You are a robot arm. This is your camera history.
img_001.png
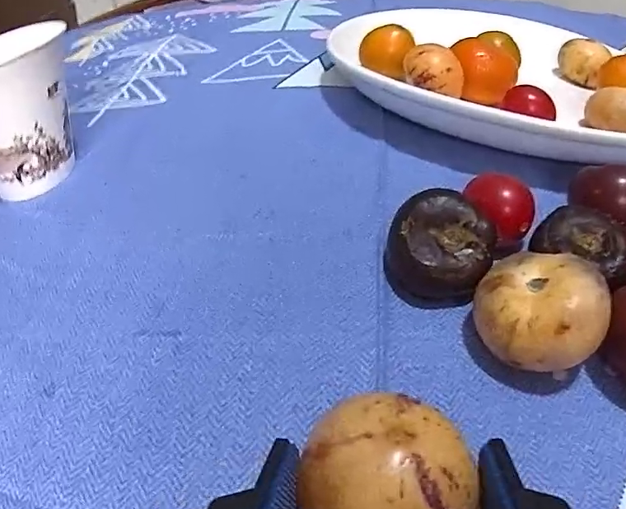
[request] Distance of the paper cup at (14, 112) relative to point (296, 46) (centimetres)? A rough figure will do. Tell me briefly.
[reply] roughly 25 centimetres
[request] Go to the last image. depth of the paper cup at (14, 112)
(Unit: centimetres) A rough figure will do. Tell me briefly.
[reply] Somewhere near 22 centimetres.
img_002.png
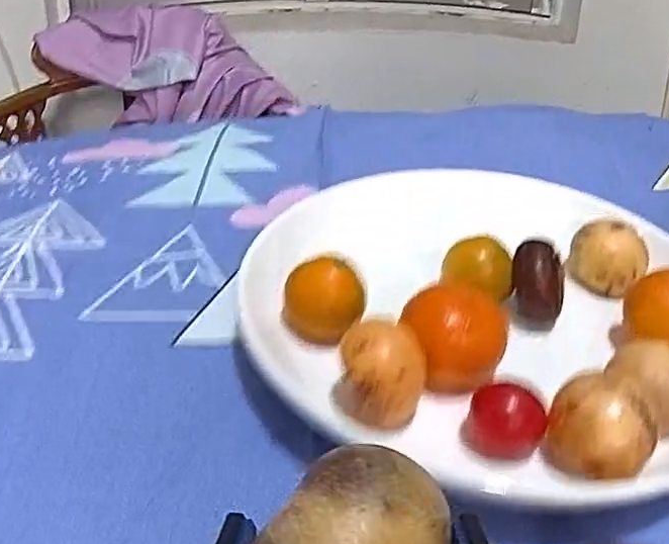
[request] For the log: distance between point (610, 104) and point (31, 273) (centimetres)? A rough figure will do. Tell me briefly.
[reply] My estimate is 142 centimetres.
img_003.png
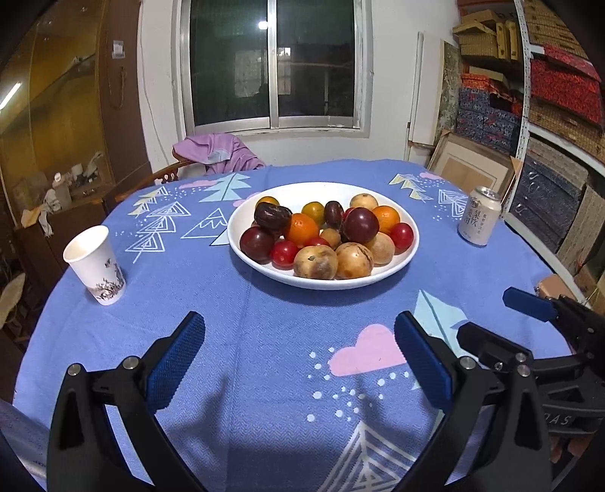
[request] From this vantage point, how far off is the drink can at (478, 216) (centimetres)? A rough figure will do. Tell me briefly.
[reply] The drink can at (478, 216) sits about 29 centimetres away.
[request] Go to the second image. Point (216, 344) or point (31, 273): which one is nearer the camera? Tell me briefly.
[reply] Point (216, 344) is in front.
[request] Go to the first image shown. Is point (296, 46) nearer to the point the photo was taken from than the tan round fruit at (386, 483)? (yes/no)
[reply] no
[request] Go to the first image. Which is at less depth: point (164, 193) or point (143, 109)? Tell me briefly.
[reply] Point (164, 193).
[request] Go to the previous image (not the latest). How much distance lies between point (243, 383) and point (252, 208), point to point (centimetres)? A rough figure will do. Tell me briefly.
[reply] About 16 centimetres apart.
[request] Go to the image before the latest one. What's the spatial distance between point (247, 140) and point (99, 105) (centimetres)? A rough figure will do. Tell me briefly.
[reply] Somewhere around 89 centimetres.
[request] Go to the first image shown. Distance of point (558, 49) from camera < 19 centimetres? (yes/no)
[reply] no
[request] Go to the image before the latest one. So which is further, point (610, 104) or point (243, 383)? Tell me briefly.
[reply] Probably point (610, 104).
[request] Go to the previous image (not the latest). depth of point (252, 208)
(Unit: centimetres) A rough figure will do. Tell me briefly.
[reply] Point (252, 208) sits about 41 centimetres away.
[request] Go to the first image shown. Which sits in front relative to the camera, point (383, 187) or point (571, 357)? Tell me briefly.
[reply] Point (571, 357).
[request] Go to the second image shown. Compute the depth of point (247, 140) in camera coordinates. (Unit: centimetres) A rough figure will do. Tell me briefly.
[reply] About 50 centimetres from the camera.
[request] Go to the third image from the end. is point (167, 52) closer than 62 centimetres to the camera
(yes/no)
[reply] yes
